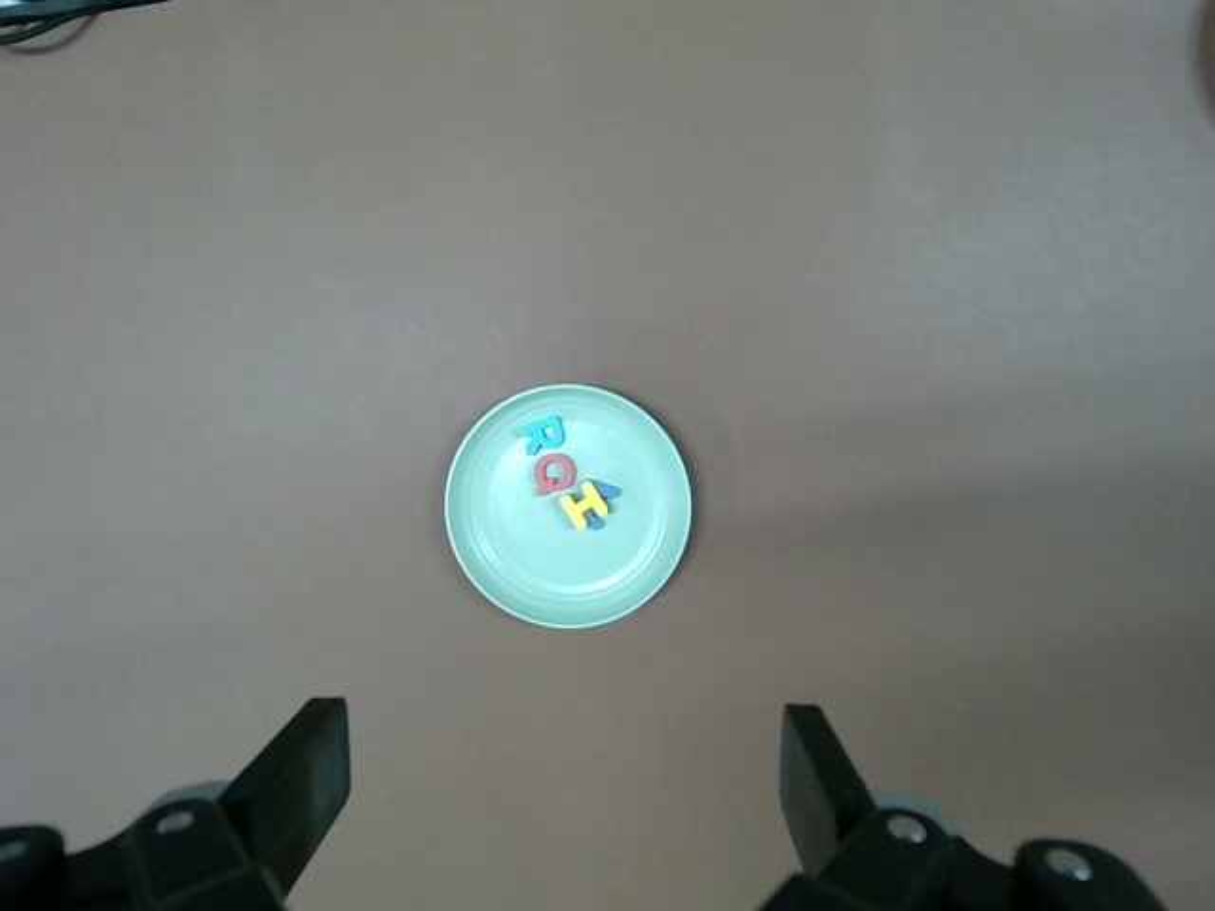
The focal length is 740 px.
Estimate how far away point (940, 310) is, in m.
0.60
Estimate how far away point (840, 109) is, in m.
0.58
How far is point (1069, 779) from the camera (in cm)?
63.5
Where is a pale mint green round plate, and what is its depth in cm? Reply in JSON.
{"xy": [576, 564], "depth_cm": 61.8}
